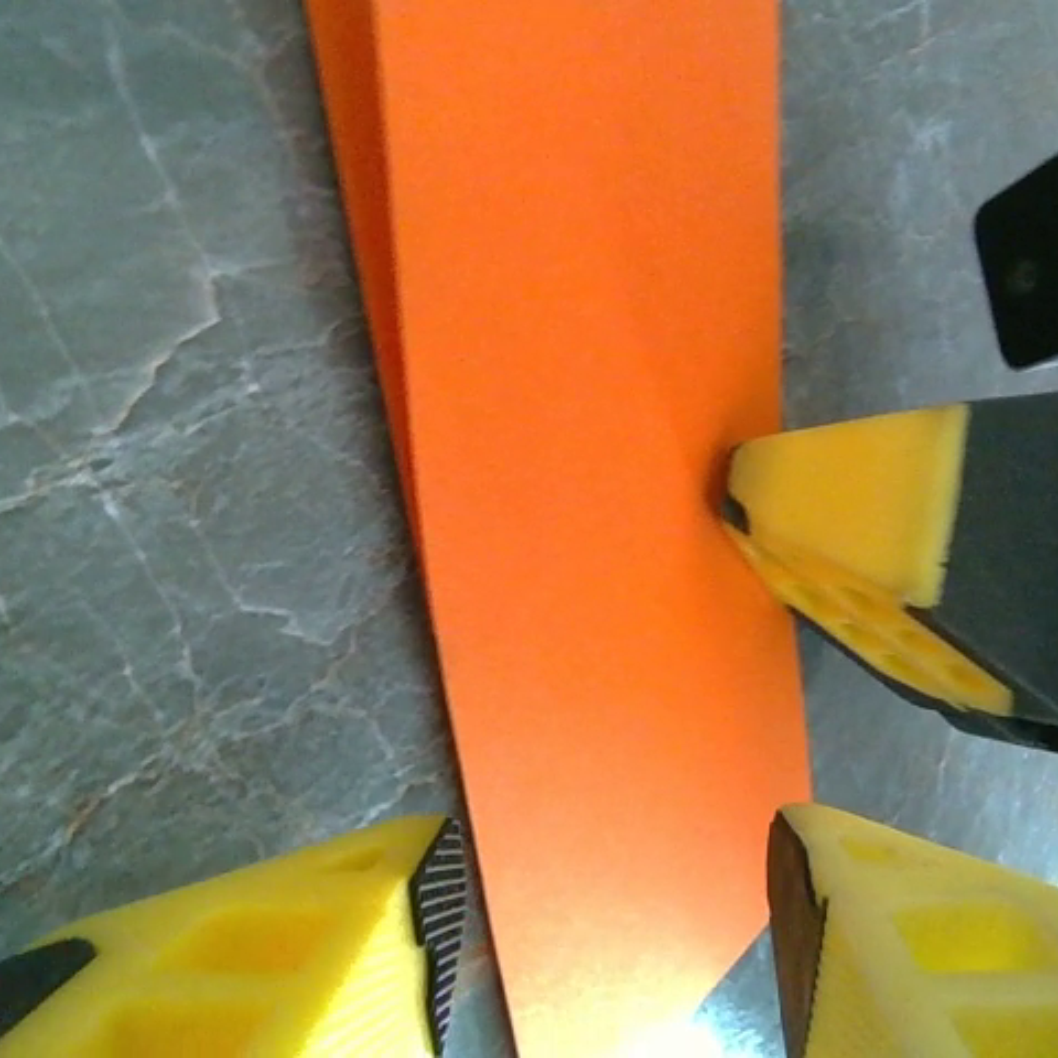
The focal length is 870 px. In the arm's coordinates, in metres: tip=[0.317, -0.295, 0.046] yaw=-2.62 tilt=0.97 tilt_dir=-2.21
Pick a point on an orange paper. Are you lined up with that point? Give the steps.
Orange paper: at (565, 331)
Where the gripper would land if it went straight down: (420, 784)
Error right in the image ≈ 0.026 m
Error up in the image ≈ 0.059 m
Image right, in the arm's axes = (cos(yaw), sin(yaw)) = (cos(-2.62), sin(-2.62)) = (-0.867, -0.498)
Image up, in the arm's axes = (-sin(yaw), cos(yaw)) = (0.498, -0.867)
Move = error right · image right + error up · image up = 0.026 · (-0.867, -0.498) + 0.059 · (0.498, -0.867) = (0.007, -0.064) m
Goal = tip + move = (0.317, -0.295) + (0.007, -0.064) = (0.324, -0.359) m
Length of the move = √(0.007² + (-0.064)²) = 0.064 m
Lined up (within 0.02 m)? 0.064 ≥ 0.02, so no
